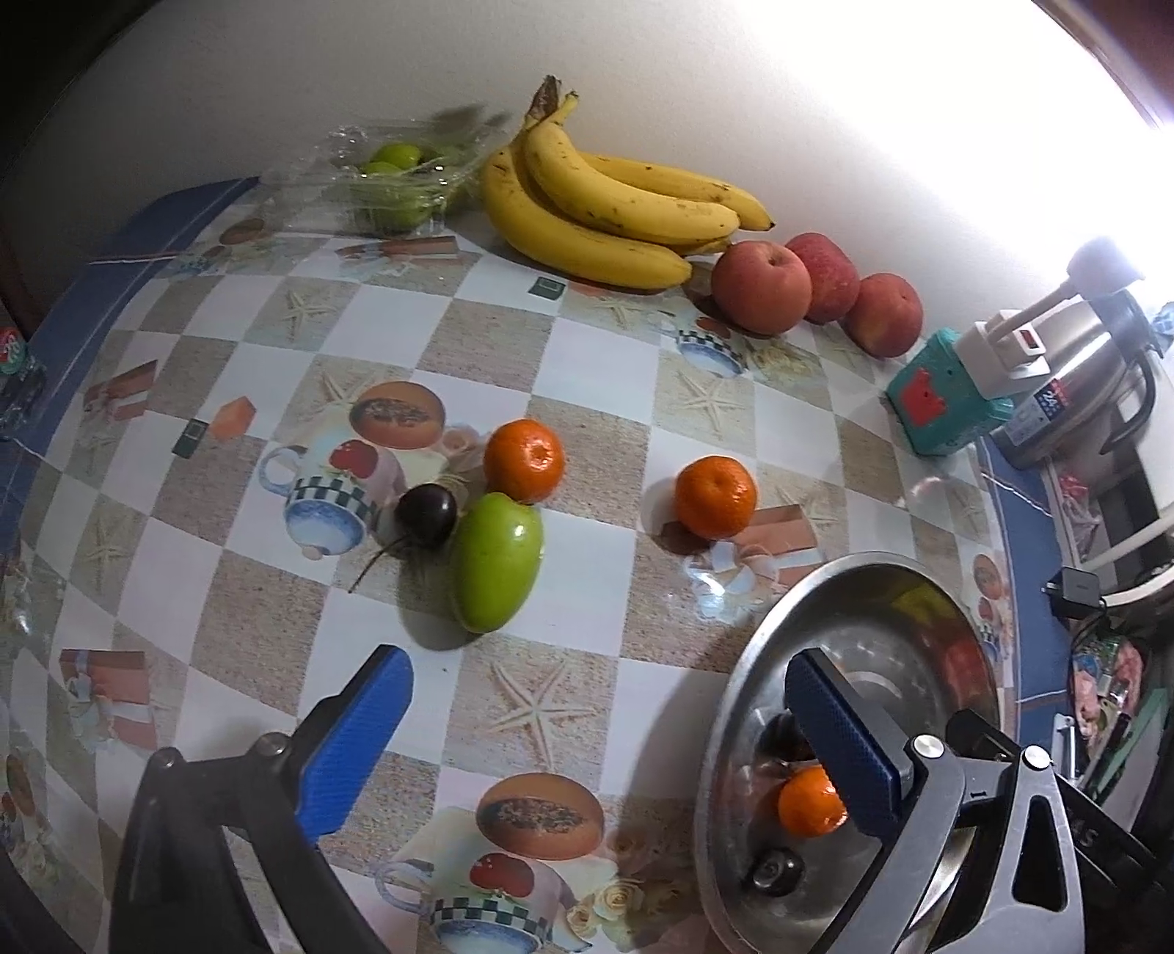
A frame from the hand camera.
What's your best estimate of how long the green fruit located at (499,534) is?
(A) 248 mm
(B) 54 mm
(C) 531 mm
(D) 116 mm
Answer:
(B)
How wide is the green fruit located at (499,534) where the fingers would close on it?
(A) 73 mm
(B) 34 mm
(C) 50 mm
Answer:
(B)
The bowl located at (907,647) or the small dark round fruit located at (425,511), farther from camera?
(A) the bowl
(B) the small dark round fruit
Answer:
(A)
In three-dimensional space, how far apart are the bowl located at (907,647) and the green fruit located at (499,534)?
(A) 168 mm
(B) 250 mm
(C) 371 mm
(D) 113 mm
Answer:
(B)
